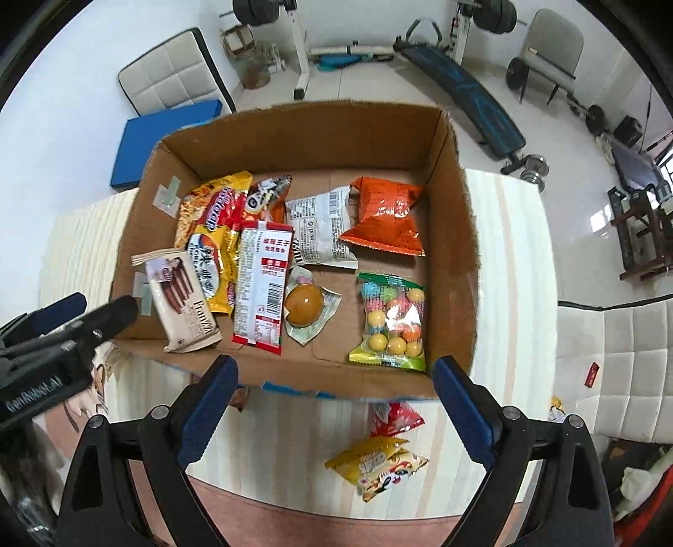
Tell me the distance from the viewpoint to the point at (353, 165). 0.30 m.
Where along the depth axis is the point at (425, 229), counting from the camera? 0.28 m.
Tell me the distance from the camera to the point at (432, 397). 0.15 m.
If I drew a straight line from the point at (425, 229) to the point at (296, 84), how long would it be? 1.70 m.
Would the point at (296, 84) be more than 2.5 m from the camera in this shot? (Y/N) N.
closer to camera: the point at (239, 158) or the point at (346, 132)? The point at (346, 132).
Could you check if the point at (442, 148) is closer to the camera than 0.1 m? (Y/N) N.
